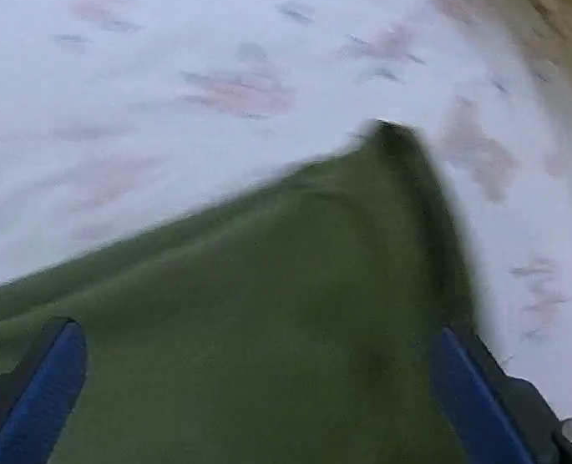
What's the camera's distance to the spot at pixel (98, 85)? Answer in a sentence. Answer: In this image, the depth of the spot at pixel (98, 85) is roughly 9.6 in.
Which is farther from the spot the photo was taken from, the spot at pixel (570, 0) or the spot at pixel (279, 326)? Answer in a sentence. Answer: Given the spot at pixel (570, 0) and the spot at pixel (279, 326), the farther one from the lens is the spot at pixel (570, 0).
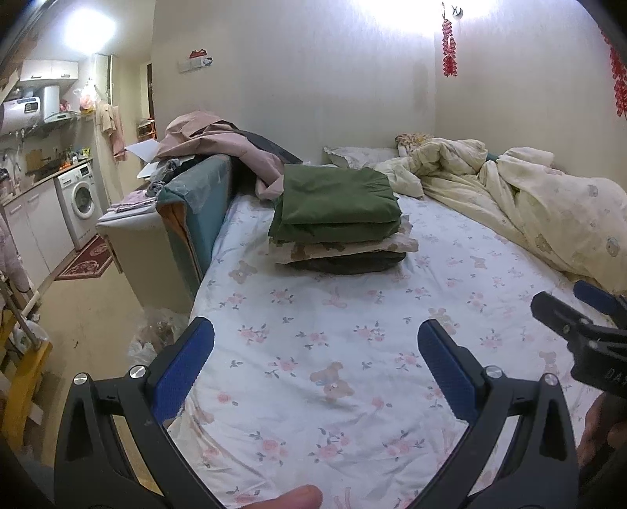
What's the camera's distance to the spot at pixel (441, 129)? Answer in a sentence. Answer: In this image, the depth of the spot at pixel (441, 129) is roughly 59.7 in.
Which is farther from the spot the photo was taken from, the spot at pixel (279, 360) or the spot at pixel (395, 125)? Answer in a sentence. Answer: Given the spot at pixel (279, 360) and the spot at pixel (395, 125), the farther one from the lens is the spot at pixel (395, 125).
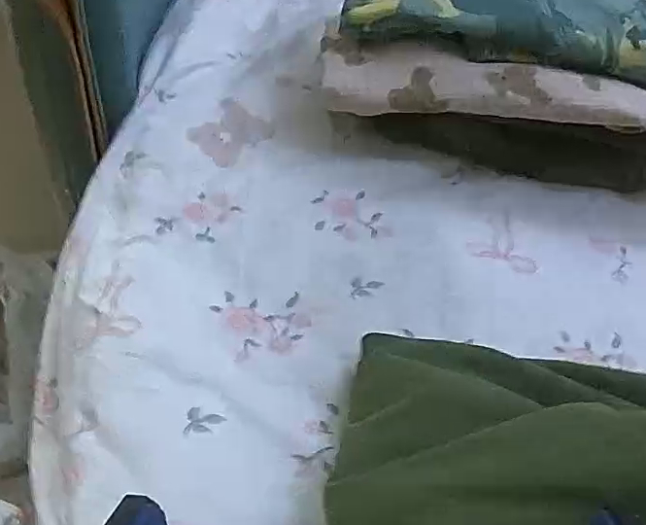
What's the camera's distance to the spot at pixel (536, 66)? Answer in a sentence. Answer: In this image, the depth of the spot at pixel (536, 66) is roughly 15.9 in.
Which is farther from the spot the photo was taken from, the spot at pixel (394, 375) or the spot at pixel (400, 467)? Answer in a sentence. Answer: Given the spot at pixel (394, 375) and the spot at pixel (400, 467), the farther one from the lens is the spot at pixel (394, 375).
